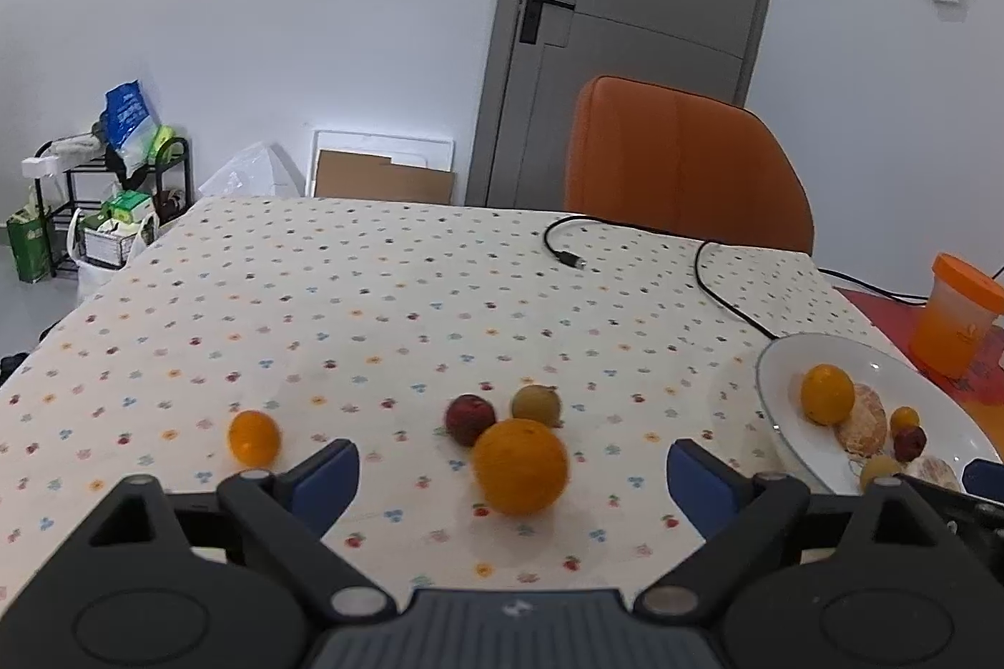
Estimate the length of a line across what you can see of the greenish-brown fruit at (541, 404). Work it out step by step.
Real span ~ 2.5 cm
Endpoints: (513, 397), (561, 410)
Span in the image = sqrt((561 - 513)**2 + (410 - 397)**2) = 50 px
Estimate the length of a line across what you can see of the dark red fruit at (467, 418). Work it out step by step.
Real span ~ 2.5 cm
Endpoints: (449, 437), (485, 400)
Span in the image = sqrt((485 - 449)**2 + (437 - 400)**2) = 52 px
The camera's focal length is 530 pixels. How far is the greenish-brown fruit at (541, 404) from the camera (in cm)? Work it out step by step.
Distance from the camera = focal length * real span / span in the image = 530 * 2.5 / 50 = 26.5 cm
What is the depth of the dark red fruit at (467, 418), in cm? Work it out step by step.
Distance from the camera = focal length * real span / span in the image = 530 * 2.5 / 52 = 25.5 cm
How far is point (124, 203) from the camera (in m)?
1.266
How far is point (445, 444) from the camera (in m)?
0.255
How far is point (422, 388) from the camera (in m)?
0.288
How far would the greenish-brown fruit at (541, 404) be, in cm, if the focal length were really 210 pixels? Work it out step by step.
Distance from the camera = focal length * real span / span in the image = 210 * 2.5 / 50 = 10.5 cm
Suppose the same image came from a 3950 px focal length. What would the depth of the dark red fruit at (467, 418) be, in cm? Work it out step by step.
Distance from the camera = focal length * real span / span in the image = 3950 * 2.5 / 52 = 189.9 cm
